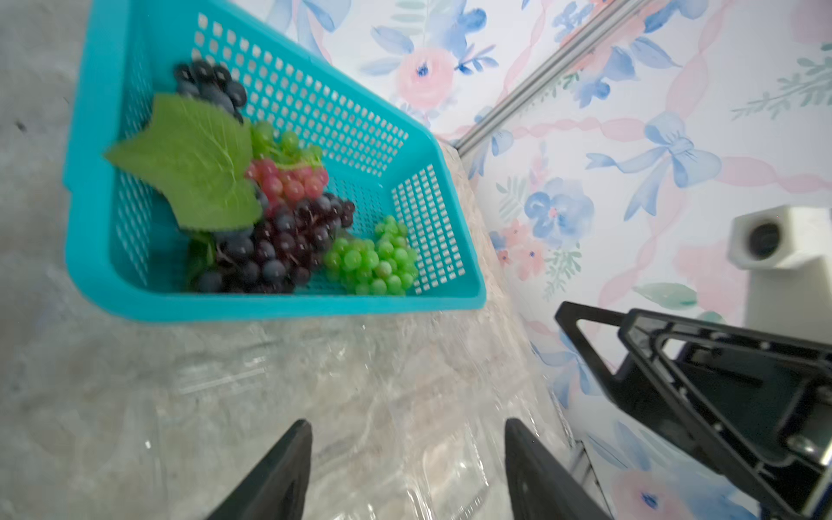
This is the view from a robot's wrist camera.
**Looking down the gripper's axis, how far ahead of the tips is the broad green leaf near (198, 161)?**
~0.120 metres

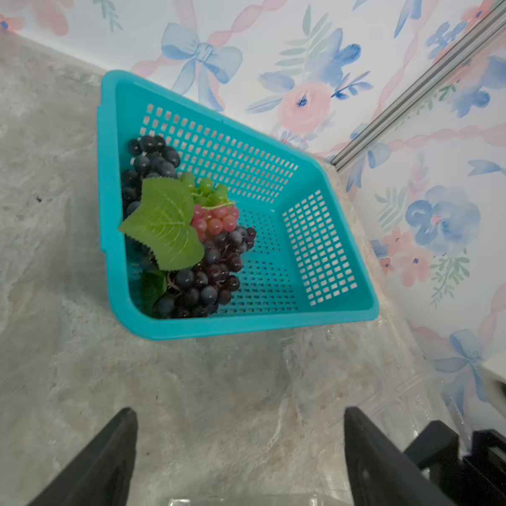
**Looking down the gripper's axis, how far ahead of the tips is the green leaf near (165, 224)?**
~0.159 metres

